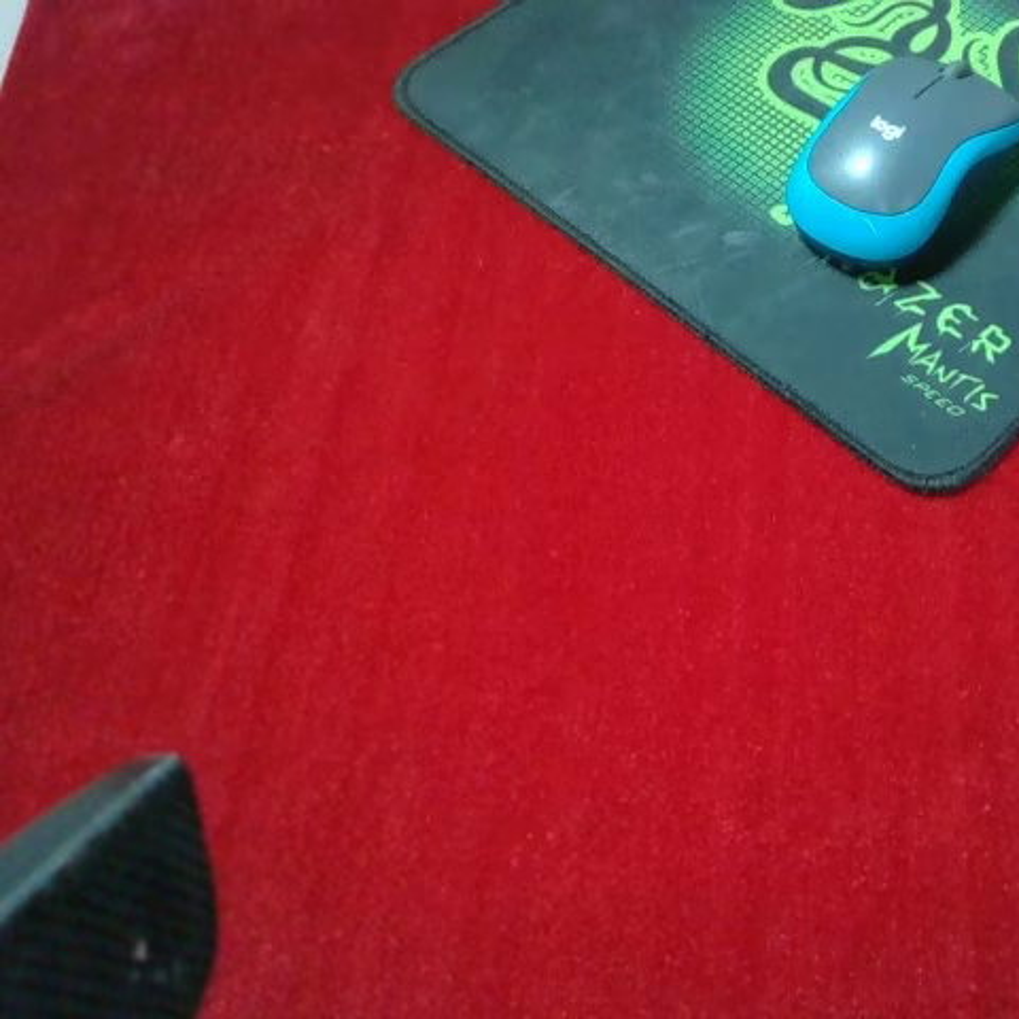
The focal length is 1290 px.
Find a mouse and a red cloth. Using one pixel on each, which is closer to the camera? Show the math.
Mouse: at (875, 181), depth: about 42.0 cm
Red cloth: at (578, 695), depth: about 37.0 cm
Depths: 37.0 < 42.0
Answer: red cloth
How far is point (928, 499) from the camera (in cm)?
39.8
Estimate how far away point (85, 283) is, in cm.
45.9
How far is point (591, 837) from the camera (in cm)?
34.9
